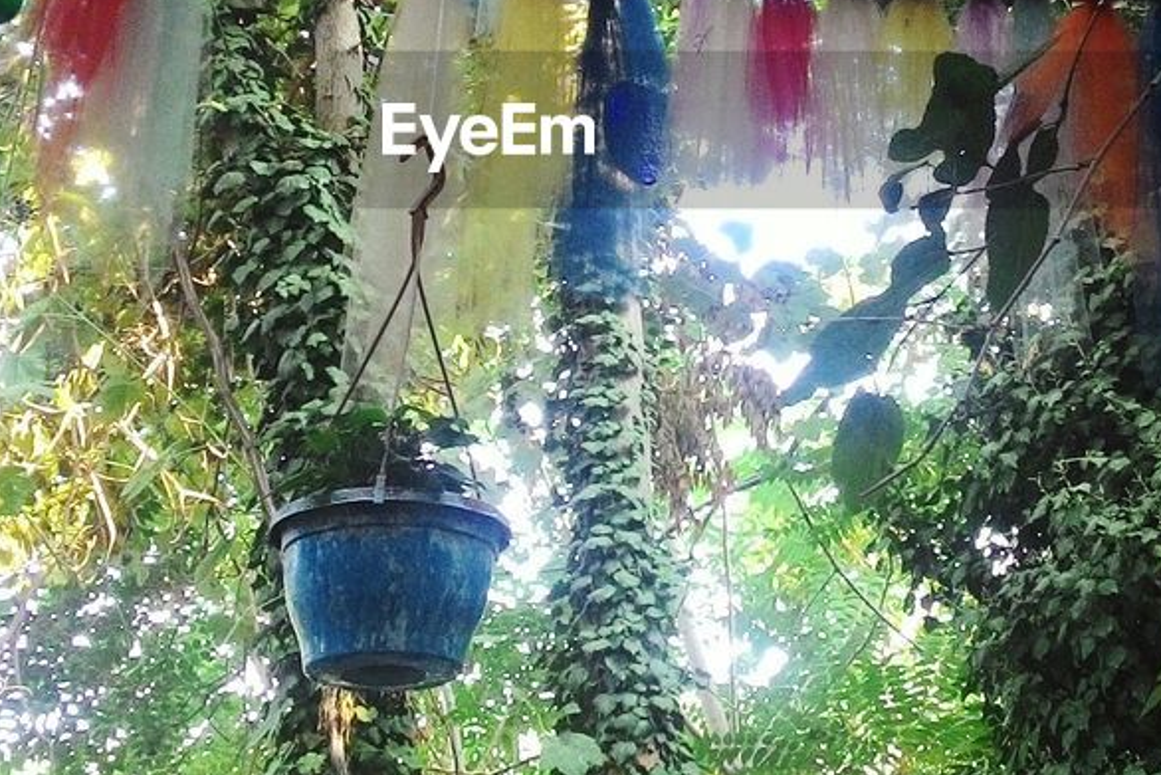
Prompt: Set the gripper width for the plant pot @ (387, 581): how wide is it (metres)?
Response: about 0.20 m

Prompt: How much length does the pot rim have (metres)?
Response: about 0.21 m

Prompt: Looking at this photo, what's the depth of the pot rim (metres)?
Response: about 1.90 m

